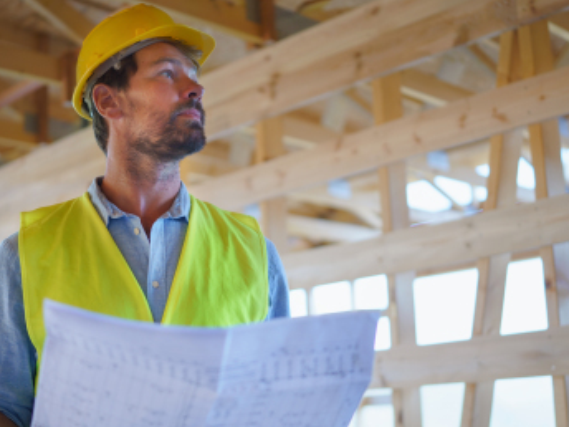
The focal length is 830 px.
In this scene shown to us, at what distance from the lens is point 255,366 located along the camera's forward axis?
1047mm

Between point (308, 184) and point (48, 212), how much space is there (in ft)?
7.70

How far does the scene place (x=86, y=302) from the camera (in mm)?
1459

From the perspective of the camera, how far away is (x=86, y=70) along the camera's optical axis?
1813mm

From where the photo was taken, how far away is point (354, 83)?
3.69m

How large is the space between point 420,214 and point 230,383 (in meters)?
6.68

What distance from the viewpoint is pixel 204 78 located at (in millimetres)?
4507

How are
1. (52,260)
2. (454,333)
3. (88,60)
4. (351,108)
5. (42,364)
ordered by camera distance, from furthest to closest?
(454,333), (351,108), (88,60), (52,260), (42,364)

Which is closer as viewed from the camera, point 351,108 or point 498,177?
point 498,177

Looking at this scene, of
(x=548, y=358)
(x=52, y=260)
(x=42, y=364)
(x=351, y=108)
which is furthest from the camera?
(x=351, y=108)

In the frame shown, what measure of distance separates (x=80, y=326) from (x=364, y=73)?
112 inches

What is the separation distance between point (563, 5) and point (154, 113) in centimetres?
186

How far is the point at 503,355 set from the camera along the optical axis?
301 centimetres

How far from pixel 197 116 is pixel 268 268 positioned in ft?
1.17

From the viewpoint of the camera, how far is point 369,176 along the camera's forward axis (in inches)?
293

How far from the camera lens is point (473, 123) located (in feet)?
10.6

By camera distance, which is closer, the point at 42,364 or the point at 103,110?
the point at 42,364

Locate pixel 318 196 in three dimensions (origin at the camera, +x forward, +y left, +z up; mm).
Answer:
(6913, -282, 143)

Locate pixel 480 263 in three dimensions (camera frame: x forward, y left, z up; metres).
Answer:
(3.17, -0.75, -0.19)

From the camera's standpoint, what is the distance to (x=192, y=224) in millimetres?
1634

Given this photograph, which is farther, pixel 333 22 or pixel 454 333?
pixel 454 333

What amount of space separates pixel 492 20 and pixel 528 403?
548 cm

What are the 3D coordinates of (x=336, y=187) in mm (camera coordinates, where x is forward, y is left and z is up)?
(6963, -436, 213)
